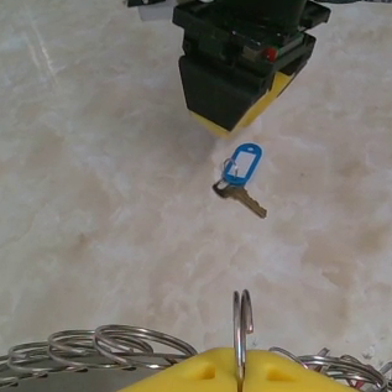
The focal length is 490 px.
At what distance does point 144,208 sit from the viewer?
0.386 meters

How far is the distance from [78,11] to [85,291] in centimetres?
40.2

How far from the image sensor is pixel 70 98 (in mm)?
494

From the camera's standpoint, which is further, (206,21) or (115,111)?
(115,111)

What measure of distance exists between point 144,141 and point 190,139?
42 millimetres

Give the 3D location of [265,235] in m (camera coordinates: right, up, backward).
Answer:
(0.051, -0.029, -0.352)

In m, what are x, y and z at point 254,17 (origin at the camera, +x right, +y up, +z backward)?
(0.035, 0.107, -0.292)

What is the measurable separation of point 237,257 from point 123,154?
5.92 inches

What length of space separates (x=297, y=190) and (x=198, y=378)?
0.308m

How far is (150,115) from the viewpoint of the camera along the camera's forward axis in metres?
0.460

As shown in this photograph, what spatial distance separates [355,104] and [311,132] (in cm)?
5.6

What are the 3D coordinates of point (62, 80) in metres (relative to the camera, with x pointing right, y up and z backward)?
(-0.137, 0.119, -0.515)

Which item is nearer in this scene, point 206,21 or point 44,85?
point 206,21

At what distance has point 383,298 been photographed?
306 mm

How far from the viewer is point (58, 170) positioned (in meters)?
0.427

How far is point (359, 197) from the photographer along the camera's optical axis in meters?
0.363

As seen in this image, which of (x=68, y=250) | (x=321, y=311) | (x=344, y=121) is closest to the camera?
(x=321, y=311)

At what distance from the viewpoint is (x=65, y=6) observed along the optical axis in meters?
0.624

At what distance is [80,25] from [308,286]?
430 millimetres

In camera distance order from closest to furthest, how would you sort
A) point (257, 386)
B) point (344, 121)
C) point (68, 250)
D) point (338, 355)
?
point (257, 386)
point (338, 355)
point (68, 250)
point (344, 121)

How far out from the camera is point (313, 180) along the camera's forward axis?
38.1 centimetres

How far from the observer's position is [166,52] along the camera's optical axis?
52.8cm

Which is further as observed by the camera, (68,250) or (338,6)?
(338,6)
